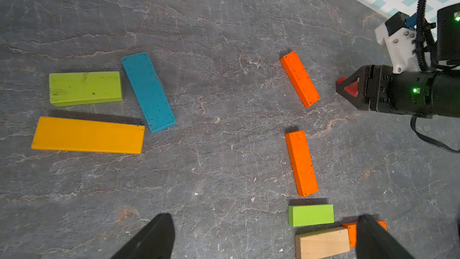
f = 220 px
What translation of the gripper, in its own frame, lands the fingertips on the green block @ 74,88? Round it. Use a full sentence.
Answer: For the tool tip to get to the green block @ 74,88, move it 19 cm to the left, 0 cm up and 14 cm forward.
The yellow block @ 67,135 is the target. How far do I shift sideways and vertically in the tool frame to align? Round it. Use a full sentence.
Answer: Move the gripper 19 cm to the left and 3 cm down.
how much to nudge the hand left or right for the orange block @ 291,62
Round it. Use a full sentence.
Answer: The side offset from the fingertips to the orange block @ 291,62 works out to 5 cm to the right.
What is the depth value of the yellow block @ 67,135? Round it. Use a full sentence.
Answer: Seen from the camera, the yellow block @ 67,135 lies at a depth of 21 cm.
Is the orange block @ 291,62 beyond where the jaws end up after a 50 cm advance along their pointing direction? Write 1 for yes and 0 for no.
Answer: 0
